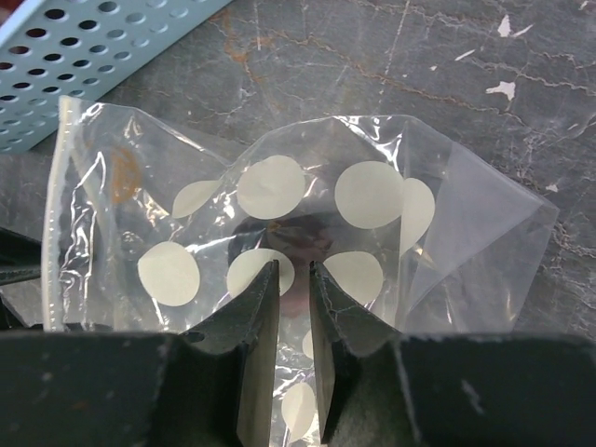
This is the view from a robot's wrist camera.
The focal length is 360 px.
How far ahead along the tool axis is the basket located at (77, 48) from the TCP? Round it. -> 10cm
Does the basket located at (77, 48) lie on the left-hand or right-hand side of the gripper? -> Left
